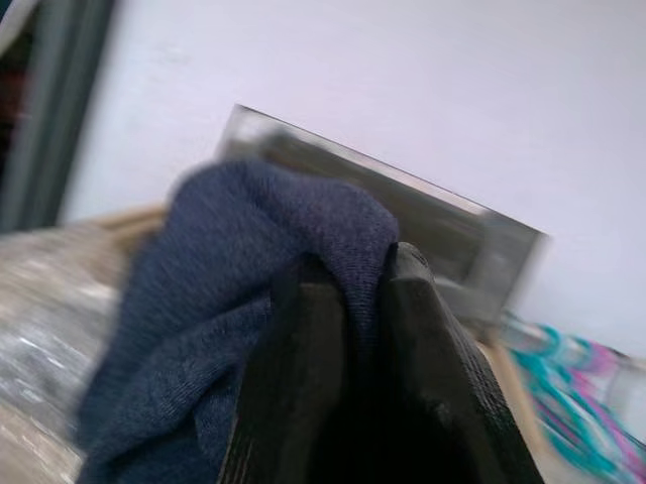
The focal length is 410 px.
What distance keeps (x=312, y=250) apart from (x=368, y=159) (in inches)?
17.82

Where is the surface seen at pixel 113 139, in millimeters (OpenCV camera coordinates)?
(-421, -196, 818)

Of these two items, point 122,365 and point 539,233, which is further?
point 539,233

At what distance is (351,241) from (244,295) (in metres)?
0.030

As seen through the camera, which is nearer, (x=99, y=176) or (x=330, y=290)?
(x=330, y=290)

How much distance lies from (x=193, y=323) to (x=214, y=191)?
3.2 centimetres

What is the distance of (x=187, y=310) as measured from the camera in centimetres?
9.6

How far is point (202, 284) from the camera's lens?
9.6 centimetres

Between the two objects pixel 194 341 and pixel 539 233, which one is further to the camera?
pixel 539 233

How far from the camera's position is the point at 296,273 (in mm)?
78

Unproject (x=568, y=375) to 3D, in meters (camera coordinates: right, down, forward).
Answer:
(0.313, 0.177, 0.518)

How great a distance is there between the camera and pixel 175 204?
10.7cm

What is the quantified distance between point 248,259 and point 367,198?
0.031 metres

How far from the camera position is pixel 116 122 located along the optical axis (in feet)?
2.659

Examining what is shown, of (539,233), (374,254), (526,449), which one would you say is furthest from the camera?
(539,233)

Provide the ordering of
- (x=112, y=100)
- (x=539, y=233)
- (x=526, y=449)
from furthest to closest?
1. (x=112, y=100)
2. (x=539, y=233)
3. (x=526, y=449)

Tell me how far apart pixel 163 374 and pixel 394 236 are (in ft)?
0.187

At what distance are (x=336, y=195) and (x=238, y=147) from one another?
510mm

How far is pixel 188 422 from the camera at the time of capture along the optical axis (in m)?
0.083

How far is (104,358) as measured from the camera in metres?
0.106

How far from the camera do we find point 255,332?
0.289 ft

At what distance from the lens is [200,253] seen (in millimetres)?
98

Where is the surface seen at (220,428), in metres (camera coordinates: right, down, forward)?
(-0.020, 0.038, 0.081)
